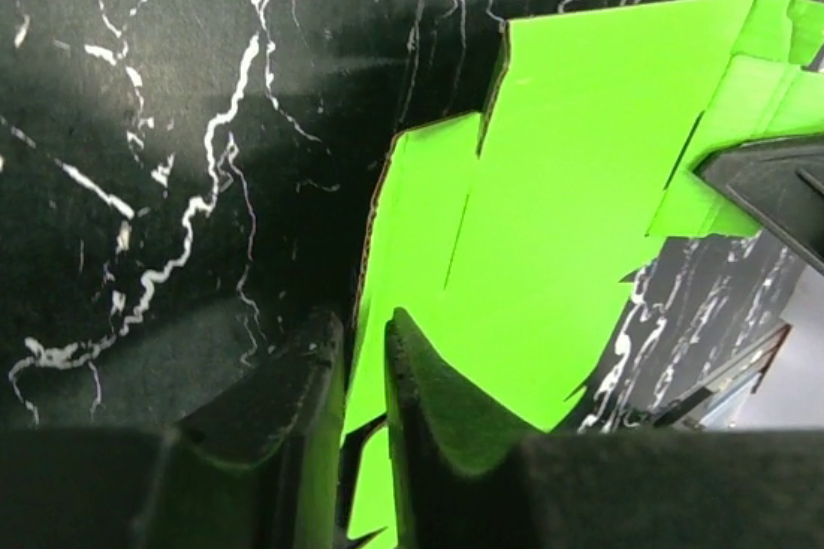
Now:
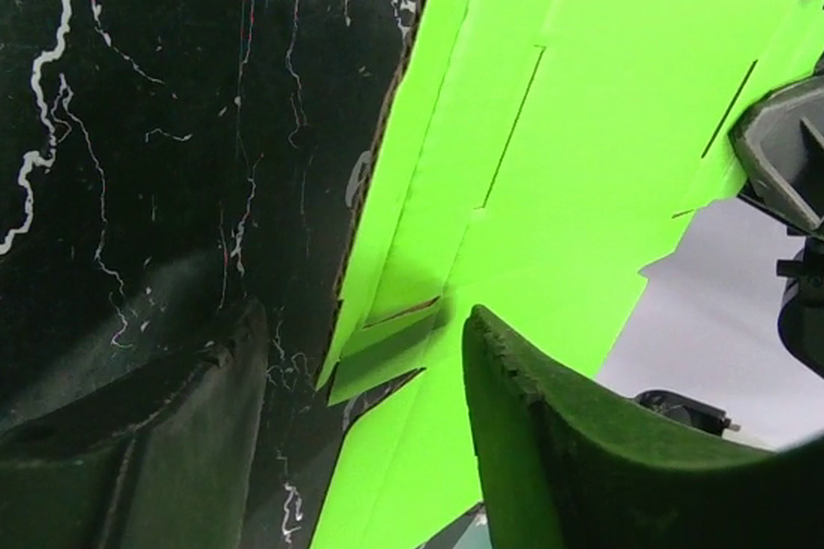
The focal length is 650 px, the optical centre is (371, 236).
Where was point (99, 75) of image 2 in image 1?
[263, 134]
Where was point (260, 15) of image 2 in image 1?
[422, 78]
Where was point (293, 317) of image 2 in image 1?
hidden
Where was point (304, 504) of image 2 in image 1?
hidden
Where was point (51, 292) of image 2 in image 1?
[196, 314]
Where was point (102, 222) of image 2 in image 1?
[248, 258]
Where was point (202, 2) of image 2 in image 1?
[367, 68]
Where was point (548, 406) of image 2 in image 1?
on the gripper
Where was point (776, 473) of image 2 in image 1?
on the gripper
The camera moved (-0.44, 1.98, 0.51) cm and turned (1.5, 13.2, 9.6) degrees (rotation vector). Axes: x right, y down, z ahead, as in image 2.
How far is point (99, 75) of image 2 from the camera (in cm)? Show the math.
Same point in image 1: (263, 134)
Lens distortion: small
With the camera's turn undone = (263, 134) rotated by (-1.5, -13.2, -9.6) degrees = (86, 179)
Parallax in y = 179 - 75 = 104 px
Pixels from centre = 179 - 236 = -57 px
Depth = (focal length * move down - pixels from centre * move ahead) / parallax = (650 * 1.98 - (-57) * 0.51) / 104 = (1287 - (-29.07)) / 104 = 1316.07 / 104 = 12.7 cm
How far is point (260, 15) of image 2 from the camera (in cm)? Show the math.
Same point in image 1: (422, 78)
Lens distortion: small
With the camera's turn undone = (422, 78) rotated by (-1.5, -13.2, -9.6) degrees = (246, 100)
Parallax in y = 100 - 15 = 85 px
Pixels from centre = 100 - 236 = -136 px
Depth = (focal length * move down - pixels from centre * move ahead) / parallax = (650 * 1.98 - (-136) * 0.51) / 85 = (1287 - (-69.36)) / 85 = 1356.36 / 85 = 16.0 cm
